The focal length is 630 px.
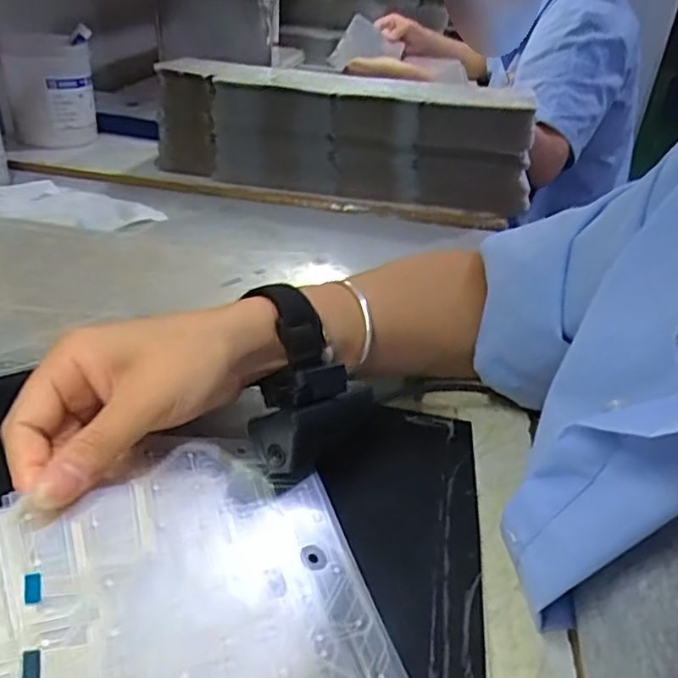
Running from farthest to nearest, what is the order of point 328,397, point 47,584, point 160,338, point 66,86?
1. point 66,86
2. point 328,397
3. point 160,338
4. point 47,584

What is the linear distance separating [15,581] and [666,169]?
0.306m

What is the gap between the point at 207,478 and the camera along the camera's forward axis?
0.298 metres

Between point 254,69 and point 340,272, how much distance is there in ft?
1.124

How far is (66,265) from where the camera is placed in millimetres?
522

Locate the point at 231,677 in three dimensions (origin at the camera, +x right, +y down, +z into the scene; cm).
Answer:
(-4.0, 12.6, 23.4)

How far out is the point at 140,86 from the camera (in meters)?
1.118

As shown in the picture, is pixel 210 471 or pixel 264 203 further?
pixel 264 203

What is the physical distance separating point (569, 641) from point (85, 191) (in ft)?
2.036

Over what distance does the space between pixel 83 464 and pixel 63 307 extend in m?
0.258

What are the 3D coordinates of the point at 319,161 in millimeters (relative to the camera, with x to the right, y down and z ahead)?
(-22, -199, 702)

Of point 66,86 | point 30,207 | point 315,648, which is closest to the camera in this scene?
point 315,648

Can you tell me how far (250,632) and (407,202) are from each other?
0.527 metres

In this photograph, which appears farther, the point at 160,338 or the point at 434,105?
the point at 434,105

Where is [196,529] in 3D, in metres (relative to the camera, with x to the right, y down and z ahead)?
(-0.063, 0.084, 0.275)

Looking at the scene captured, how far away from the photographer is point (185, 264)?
53.9cm

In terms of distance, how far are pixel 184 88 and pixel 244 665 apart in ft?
2.051

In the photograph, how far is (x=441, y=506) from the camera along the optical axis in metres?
0.339

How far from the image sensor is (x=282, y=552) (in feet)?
0.937

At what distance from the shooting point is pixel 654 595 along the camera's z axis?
241 millimetres

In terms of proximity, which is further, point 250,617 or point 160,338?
point 160,338

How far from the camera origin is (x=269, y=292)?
0.334 m

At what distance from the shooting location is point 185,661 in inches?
9.10
